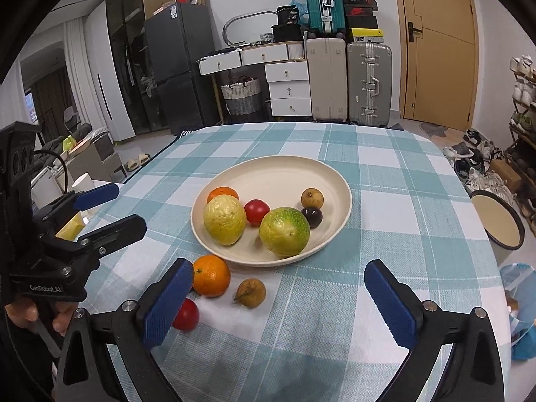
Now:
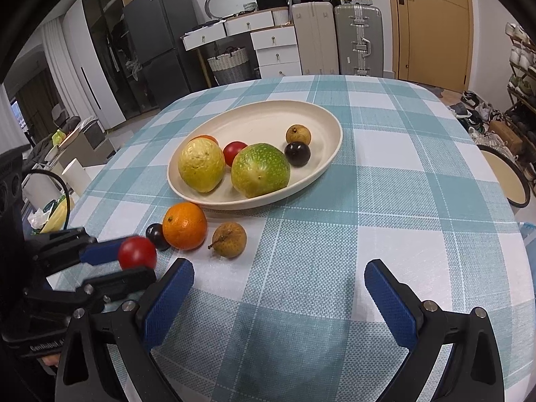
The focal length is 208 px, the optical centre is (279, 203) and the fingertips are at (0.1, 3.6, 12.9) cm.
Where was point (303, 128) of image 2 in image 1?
[317, 192]
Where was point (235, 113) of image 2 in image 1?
[252, 164]
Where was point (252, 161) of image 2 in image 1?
[276, 230]
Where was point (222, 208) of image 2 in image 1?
[245, 264]
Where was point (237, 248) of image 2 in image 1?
[258, 301]
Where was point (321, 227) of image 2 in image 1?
[328, 286]
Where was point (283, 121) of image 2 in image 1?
[298, 179]
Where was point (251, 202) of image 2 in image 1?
[273, 263]
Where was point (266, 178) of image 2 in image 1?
[288, 245]
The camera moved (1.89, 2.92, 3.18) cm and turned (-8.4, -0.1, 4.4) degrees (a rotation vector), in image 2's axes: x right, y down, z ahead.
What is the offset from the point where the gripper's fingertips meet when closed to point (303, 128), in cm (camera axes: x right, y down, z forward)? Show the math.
In image 1: (317, 192)
Lens distortion: too large to triangulate
Depth: about 21.9 cm
Right of the camera: about 2.7 cm
Down from the camera: about -8.4 cm
Offset = (right, down, depth) - fingertips = (2.7, -8.4, 21.9) - (0.1, 3.6, 12.9) = (2.6, -12.0, 9.0) cm
Between the fingers? no
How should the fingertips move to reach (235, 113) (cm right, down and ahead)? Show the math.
In image 1: (252, 164)
Lens distortion: too large to triangulate
Depth: about 30.1 cm
Right of the camera: about -7.0 cm
Down from the camera: about -14.2 cm
Offset = (right, down, depth) - fingertips = (-7.0, -14.2, 30.1) - (0.1, 3.6, 12.9) = (-7.1, -17.8, 17.2) cm
Between the fingers? no
